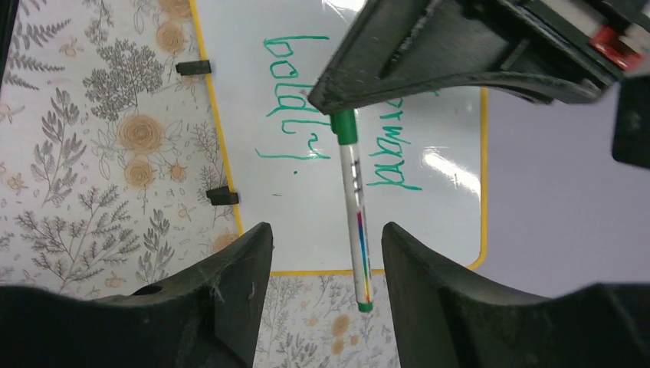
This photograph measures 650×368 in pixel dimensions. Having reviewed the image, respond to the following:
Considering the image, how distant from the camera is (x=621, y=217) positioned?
494 mm

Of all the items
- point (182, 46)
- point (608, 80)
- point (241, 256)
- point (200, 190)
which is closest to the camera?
point (241, 256)

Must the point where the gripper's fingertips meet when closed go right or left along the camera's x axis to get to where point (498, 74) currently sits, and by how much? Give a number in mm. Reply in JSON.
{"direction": "right", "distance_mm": 71}

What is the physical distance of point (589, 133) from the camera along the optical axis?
54.1 cm

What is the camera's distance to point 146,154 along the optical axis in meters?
0.35

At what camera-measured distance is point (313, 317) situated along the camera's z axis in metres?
0.53

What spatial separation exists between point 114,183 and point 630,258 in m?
0.69

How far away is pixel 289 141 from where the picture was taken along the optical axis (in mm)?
356

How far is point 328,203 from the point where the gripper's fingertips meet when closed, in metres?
0.22

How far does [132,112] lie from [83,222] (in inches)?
4.76

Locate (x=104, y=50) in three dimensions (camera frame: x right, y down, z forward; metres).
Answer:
(-0.215, -0.131, 0.315)

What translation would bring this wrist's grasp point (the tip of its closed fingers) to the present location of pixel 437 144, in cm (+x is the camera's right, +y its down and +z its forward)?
(11.0, -6.1, 18.1)

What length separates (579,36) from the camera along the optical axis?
0.12 m

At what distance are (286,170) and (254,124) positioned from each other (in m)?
0.06

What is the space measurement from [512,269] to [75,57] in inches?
27.60

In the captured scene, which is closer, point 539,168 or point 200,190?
point 200,190

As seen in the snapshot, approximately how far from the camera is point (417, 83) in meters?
0.15

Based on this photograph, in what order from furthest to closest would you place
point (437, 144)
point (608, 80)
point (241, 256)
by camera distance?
point (437, 144) → point (608, 80) → point (241, 256)

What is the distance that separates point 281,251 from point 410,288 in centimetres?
31.7

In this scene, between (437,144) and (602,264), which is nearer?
(437,144)

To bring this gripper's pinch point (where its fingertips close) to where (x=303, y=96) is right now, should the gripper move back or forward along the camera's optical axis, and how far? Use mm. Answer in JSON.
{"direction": "forward", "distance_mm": 190}

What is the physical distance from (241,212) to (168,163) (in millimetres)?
97

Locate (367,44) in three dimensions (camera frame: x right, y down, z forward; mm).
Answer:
(18, -64, 147)

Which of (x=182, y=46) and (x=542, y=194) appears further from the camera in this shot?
(x=542, y=194)

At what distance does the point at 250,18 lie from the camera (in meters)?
0.33

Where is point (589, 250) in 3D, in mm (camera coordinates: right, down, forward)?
(414, 99, 518)

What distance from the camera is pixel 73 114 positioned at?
0.31 metres
